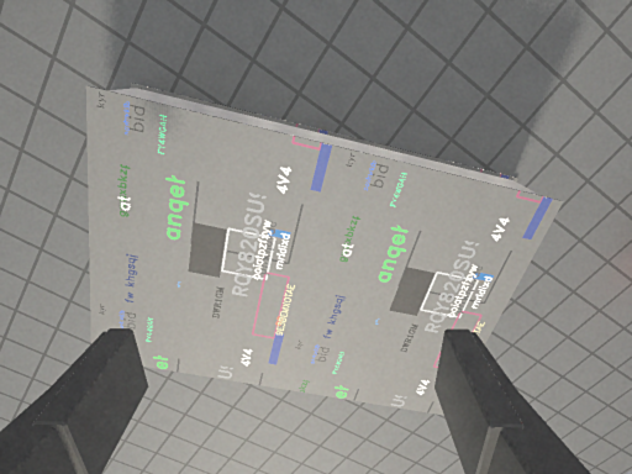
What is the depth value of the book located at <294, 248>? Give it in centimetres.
14.3 centimetres
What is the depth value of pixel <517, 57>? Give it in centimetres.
14.6 centimetres
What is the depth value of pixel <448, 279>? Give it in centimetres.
15.0 centimetres
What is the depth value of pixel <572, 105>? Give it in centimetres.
15.4 centimetres
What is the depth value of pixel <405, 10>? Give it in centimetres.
13.9 centimetres
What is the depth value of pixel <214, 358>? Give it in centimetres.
16.6 centimetres
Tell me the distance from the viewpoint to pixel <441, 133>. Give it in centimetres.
15.9 centimetres
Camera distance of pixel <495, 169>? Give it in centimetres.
16.6 centimetres
